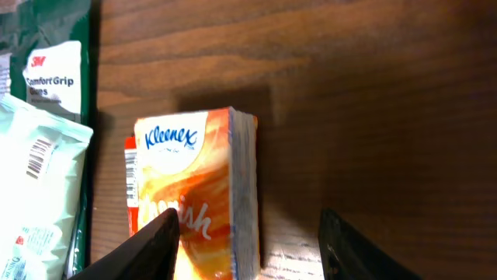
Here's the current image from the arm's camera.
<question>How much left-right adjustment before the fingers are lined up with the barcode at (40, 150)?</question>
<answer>12.5 cm to the left</answer>
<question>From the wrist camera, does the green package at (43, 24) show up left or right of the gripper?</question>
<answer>Left</answer>
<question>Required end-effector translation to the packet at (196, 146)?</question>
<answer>1.9 cm to the left, 2.9 cm up, 1.3 cm forward</answer>
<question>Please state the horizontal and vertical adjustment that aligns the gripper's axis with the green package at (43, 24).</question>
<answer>15.1 cm to the left, 7.1 cm up</answer>
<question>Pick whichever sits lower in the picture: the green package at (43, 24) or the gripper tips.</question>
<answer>The gripper tips</answer>
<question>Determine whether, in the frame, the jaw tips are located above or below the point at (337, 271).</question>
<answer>Above</answer>
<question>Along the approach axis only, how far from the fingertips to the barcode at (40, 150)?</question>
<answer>~6.2 cm</answer>
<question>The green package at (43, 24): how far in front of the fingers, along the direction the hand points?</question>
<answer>~13.0 cm</answer>
